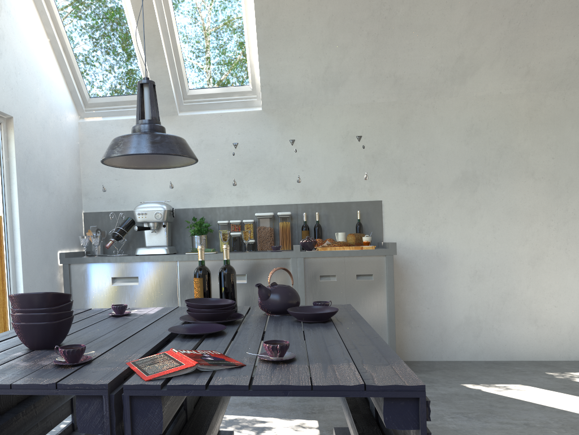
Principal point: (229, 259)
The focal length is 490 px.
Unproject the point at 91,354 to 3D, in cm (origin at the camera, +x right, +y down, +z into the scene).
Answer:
(-46, 32, 166)

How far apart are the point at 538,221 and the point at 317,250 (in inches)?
78.9

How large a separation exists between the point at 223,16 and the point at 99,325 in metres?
3.05

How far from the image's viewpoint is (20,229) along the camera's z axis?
371 centimetres

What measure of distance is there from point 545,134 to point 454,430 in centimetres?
291

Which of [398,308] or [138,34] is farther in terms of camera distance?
[398,308]

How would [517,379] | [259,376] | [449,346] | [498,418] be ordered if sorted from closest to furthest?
[259,376], [498,418], [517,379], [449,346]

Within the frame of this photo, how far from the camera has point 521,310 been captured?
4.41m

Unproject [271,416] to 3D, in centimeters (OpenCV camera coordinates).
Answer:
(27, 103, 325)

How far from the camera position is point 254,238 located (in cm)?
454

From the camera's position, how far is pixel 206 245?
14.8 ft

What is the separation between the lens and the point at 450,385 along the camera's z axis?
3.78m

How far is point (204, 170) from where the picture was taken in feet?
15.4

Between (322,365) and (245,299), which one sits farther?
(245,299)

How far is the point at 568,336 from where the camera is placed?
4.37 m

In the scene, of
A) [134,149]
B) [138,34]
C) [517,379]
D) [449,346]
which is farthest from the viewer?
[449,346]

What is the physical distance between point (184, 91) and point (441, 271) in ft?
9.46

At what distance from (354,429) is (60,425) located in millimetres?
2096

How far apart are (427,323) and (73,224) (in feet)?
11.1

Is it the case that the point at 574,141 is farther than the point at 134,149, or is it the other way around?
the point at 574,141

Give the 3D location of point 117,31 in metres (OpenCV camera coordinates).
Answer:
(-0.95, -1.98, 4.30)

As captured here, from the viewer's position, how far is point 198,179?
4.71 m

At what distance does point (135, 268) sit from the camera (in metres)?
4.26
